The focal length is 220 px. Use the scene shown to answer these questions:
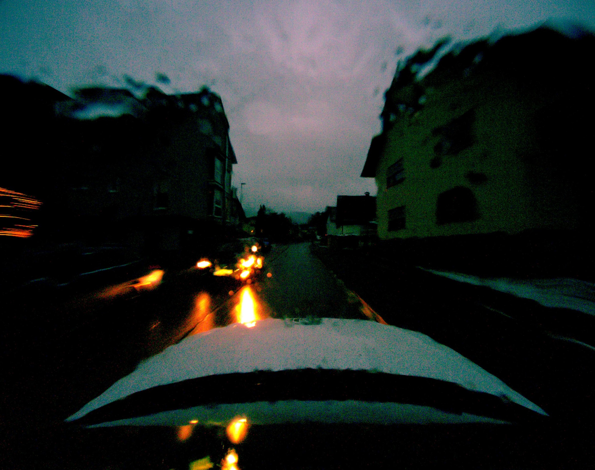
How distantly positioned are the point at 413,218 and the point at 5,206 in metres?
14.6

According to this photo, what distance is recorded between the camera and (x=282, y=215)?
2623 inches

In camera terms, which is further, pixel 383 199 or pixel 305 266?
pixel 383 199

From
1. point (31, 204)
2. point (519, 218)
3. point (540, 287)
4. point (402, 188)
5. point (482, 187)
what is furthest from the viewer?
point (402, 188)

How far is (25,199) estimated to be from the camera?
5.49m

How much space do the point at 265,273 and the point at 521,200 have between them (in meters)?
8.76

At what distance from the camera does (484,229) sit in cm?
799

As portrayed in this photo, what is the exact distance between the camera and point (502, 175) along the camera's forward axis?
7342 millimetres

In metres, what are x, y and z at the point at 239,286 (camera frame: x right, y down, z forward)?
(-1.92, 1.63, 6.88)

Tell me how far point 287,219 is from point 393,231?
2124 inches

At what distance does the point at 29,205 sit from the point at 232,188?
1872cm

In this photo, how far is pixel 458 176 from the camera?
357 inches

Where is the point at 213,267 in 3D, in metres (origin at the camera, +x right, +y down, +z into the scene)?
(-2.77, 1.05, 6.96)

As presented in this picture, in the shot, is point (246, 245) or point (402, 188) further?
point (402, 188)

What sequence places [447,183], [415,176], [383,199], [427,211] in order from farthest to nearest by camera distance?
[383,199] > [415,176] > [427,211] > [447,183]

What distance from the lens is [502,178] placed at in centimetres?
736

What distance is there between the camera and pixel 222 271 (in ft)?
22.9

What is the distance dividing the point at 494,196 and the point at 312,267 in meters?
7.31

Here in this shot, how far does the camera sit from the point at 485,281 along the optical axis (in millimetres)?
4560

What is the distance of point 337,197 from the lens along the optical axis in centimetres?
4207

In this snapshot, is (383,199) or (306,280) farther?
(383,199)

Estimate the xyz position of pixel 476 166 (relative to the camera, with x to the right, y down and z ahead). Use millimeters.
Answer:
(6530, -2463, 8314)

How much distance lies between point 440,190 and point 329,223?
130 feet
